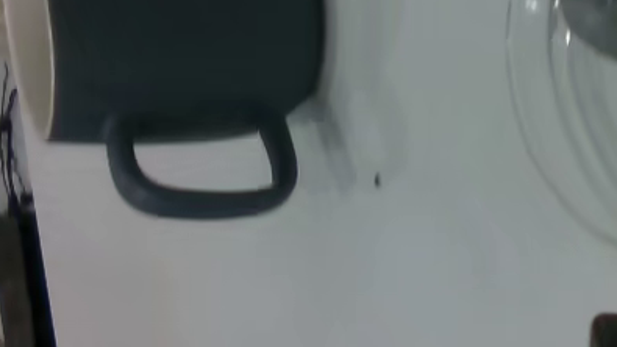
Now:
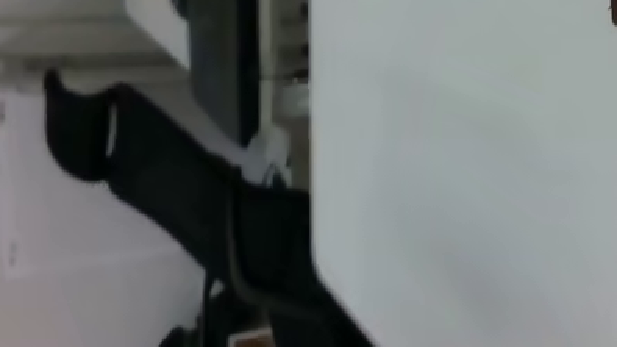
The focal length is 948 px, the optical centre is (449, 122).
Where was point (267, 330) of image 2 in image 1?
out of view
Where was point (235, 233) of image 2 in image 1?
out of view
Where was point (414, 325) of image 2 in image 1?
out of view
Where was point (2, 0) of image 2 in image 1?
out of view
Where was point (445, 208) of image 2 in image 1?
out of view
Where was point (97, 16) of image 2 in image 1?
out of view
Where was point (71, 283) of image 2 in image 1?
out of view
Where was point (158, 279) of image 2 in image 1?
out of view
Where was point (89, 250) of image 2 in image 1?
out of view
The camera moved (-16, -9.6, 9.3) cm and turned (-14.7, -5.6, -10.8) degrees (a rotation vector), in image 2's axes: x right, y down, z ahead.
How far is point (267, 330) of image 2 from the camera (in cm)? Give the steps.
Match in image 1: out of view, so can't triangulate
Estimated depth ≈ 307.2 cm
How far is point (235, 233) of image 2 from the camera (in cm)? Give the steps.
Match in image 1: out of view, so can't triangulate
Estimated depth ≈ 214.4 cm
